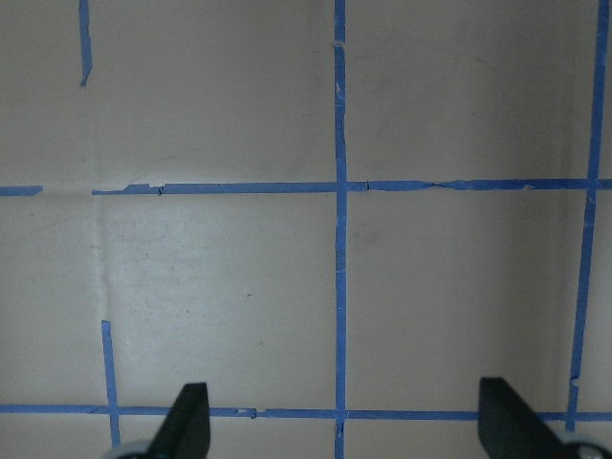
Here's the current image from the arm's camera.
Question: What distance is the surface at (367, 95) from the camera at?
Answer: Roughly 16.5 inches.

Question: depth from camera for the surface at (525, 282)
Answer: It's roughly 17.3 inches from the lens.

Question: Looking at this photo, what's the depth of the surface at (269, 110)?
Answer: 16.8 inches from the camera.

